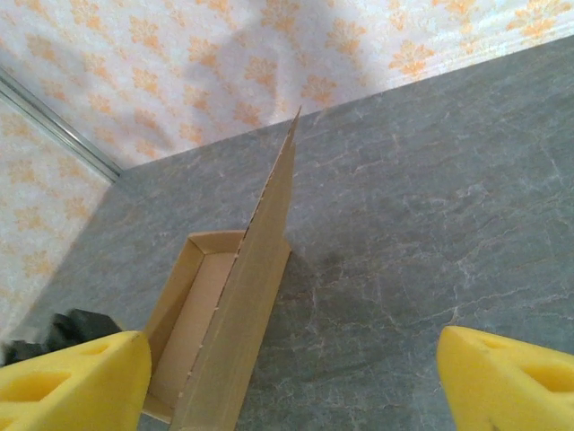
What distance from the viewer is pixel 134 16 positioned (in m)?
0.522

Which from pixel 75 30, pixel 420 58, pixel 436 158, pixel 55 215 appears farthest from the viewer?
pixel 55 215

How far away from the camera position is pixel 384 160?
438mm

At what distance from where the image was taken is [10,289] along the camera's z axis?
2.175ft

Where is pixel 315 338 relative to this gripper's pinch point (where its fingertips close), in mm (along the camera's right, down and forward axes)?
(24, 87, 248)

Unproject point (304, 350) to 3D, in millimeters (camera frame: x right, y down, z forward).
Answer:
(13, 133, 338)

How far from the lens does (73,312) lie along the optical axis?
322 millimetres

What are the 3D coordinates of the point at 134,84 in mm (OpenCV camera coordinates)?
(-284, -231, 631)

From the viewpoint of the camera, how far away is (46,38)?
591 mm

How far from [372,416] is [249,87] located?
1.618 ft

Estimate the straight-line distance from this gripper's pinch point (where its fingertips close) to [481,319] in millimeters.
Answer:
245

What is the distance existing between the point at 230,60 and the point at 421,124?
0.306m

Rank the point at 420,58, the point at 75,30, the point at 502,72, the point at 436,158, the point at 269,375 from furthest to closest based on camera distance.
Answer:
the point at 75,30 > the point at 420,58 > the point at 502,72 > the point at 436,158 > the point at 269,375

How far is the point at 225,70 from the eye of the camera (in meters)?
0.561

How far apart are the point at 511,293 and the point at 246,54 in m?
0.464

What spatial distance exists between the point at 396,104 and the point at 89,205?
70.9 cm

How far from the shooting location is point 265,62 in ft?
1.751

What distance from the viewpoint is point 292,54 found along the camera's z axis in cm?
51.2

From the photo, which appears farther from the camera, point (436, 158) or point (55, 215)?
point (55, 215)

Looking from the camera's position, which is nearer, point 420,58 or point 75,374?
point 75,374

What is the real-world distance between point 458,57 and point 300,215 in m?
0.296

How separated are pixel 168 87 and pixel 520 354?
0.656m

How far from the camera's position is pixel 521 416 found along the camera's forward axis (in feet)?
0.204

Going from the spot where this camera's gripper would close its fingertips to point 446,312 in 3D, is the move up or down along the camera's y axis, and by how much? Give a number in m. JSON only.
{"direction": "down", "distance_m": 0.050}

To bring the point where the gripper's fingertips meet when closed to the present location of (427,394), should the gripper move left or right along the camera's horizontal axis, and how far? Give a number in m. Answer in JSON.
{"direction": "right", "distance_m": 0.104}

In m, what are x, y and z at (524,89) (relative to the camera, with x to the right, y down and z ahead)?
(0.266, -0.140, 0.395)

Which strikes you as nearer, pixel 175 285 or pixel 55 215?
pixel 175 285
